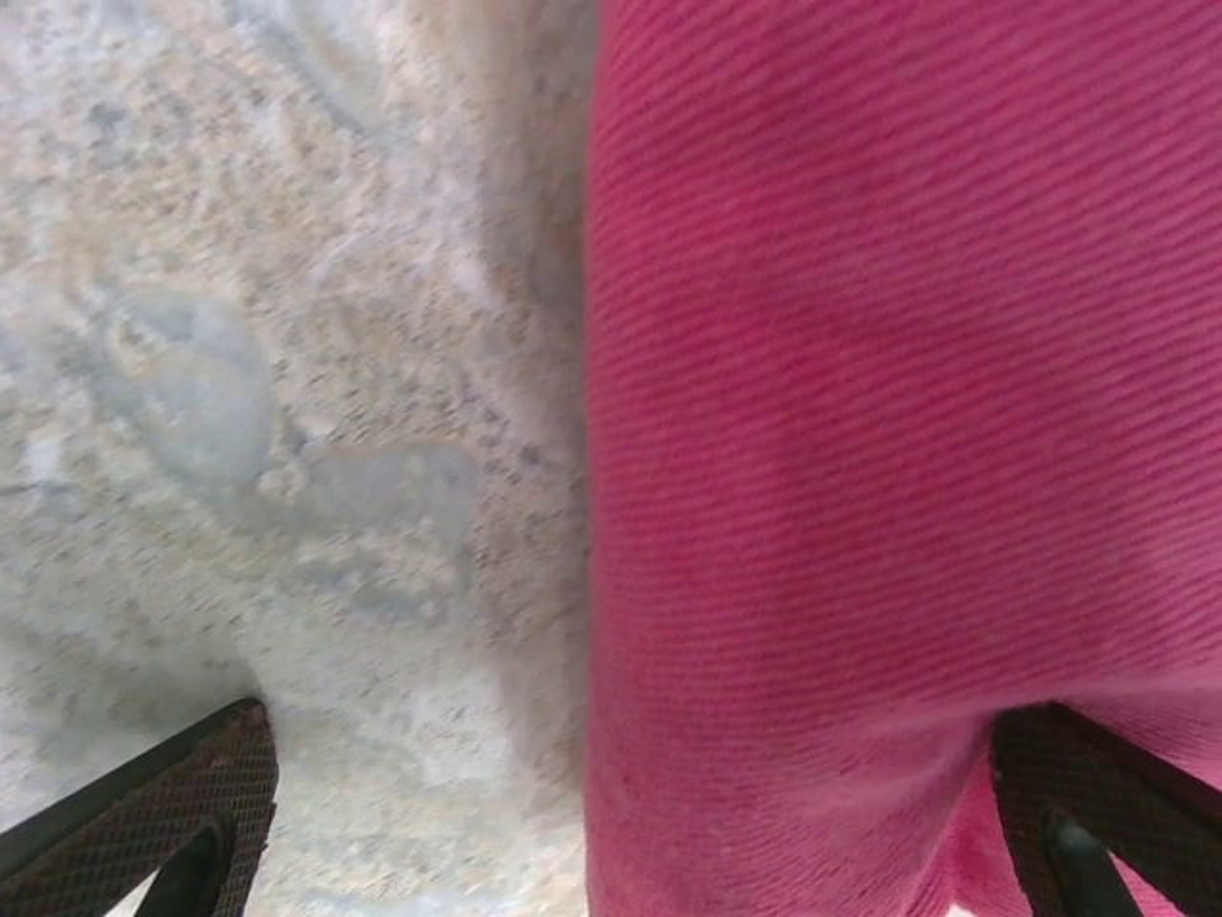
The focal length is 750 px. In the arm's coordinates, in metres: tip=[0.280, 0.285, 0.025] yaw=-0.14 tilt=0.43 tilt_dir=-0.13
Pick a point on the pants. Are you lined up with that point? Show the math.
Pants: pixel (898, 419)
Where the gripper would land: (633, 735)
Error right in the image ≈ 0.019 m
Error up in the image ≈ 0.045 m
Image right, in the arm's axes = (cos(yaw), sin(yaw)) = (cos(-0.14), sin(-0.14)) = (0.990, -0.140)
Image up, in the arm's axes = (-sin(yaw), cos(yaw)) = (0.140, 0.990)
Move = error right · image right + error up · image up = 0.019 · (0.990, -0.140) + 0.045 · (0.140, 0.990) = (0.025, 0.042) m
New position = tip + move = (0.280, 0.285) + (0.025, 0.042) = (0.305, 0.327) m
Length of the move = √(0.025² + 0.042²) = 0.049 m
Lined up (within 0.02 m)? 0.049 ≥ 0.02, so no
